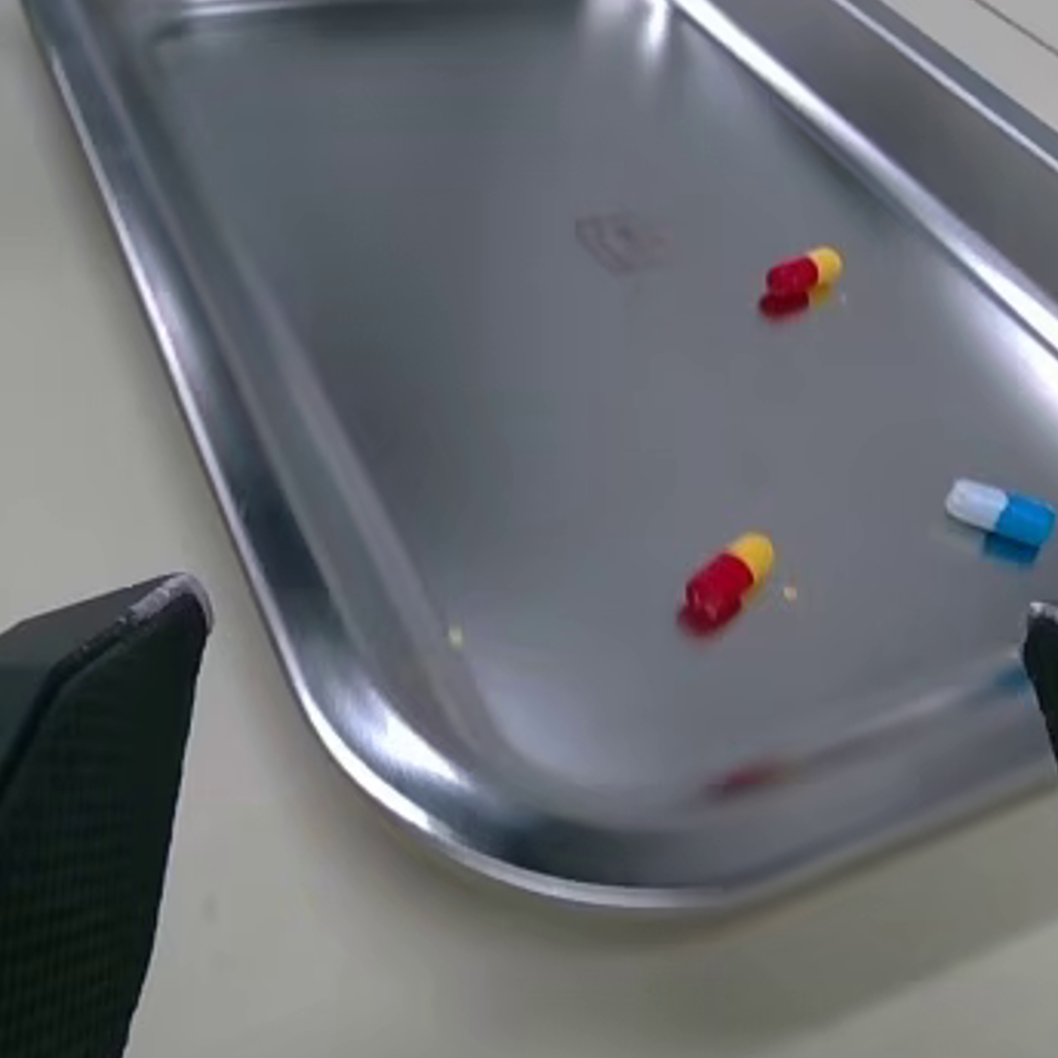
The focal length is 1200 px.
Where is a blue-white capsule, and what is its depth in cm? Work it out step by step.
Location: (979, 505)
Endpoints: (948, 495), (1050, 529)
Span in pixels = √((1050 - 948)² + (529 - 495)²) = 108 px
Actual span ≈ 1.9 cm
Distance from the camera = focal length × actual span / span in pixels = 1200 × 1.9 / 108 = 21.1 cm
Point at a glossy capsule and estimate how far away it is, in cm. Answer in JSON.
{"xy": [721, 585], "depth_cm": 19.8}
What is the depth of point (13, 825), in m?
0.065
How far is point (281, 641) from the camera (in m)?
0.159
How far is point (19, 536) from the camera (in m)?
0.193
